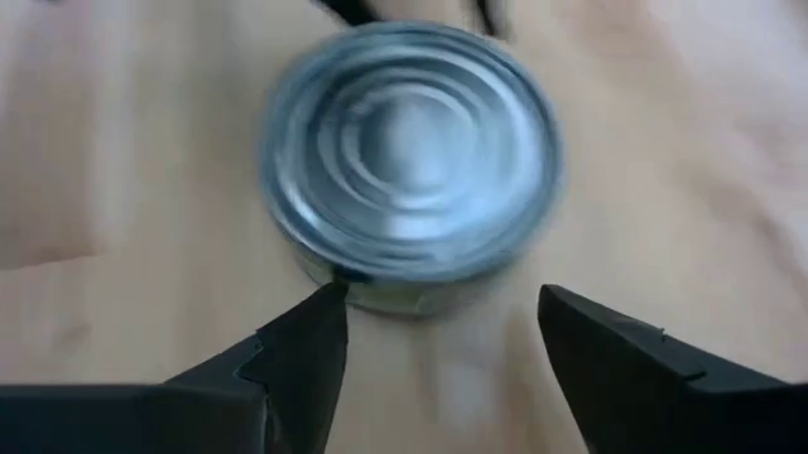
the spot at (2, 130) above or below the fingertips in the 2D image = above
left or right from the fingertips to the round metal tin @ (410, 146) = left
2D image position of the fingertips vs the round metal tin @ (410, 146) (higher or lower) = lower
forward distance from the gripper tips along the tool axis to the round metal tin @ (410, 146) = 2 cm
